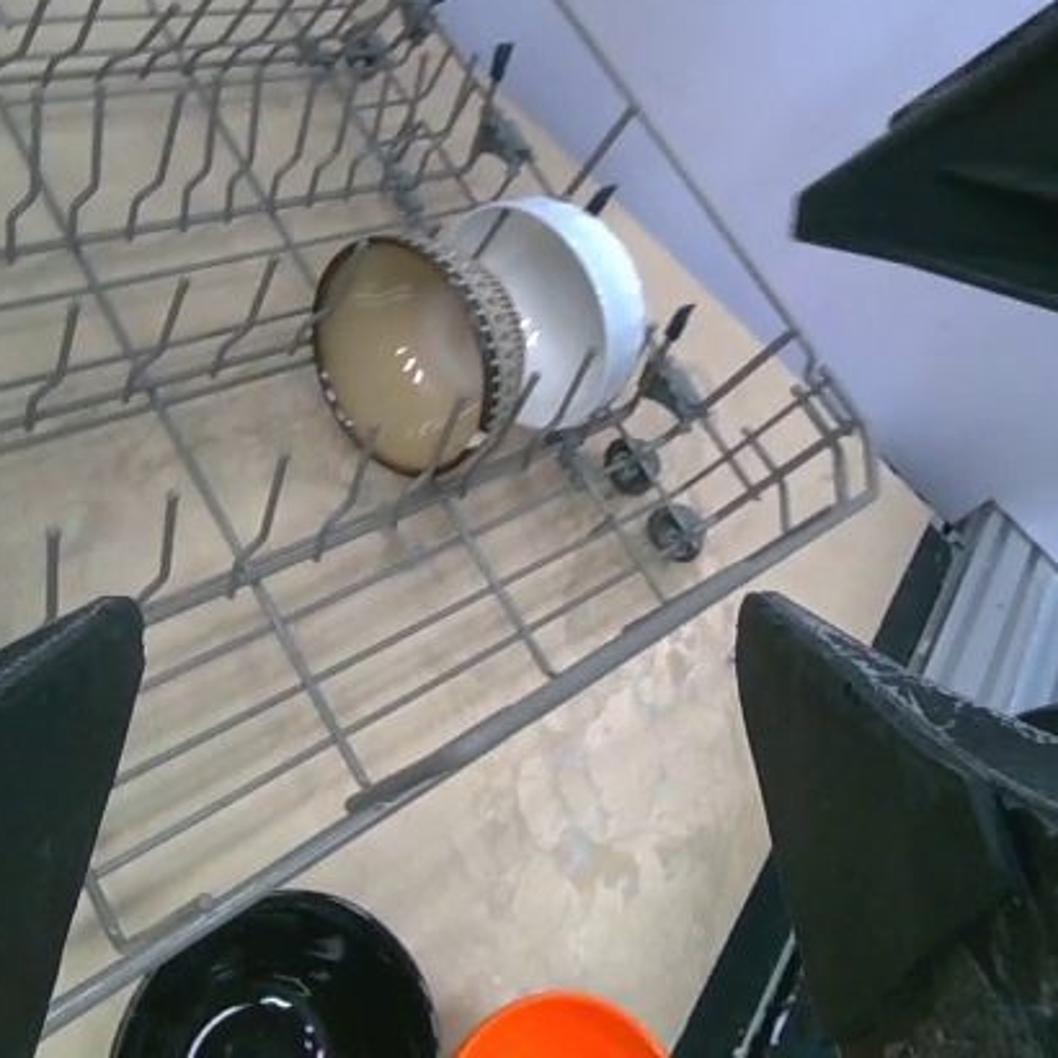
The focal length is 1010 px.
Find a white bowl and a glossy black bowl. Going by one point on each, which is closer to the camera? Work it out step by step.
White bowl: at (558, 259), depth ~ 47.5 cm
Glossy black bowl: at (300, 979), depth ~ 37.6 cm
Comparison: 37.6 < 47.5
Closer: glossy black bowl
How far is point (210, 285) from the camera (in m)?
0.539
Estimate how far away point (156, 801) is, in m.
0.407
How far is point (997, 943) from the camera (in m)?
0.074
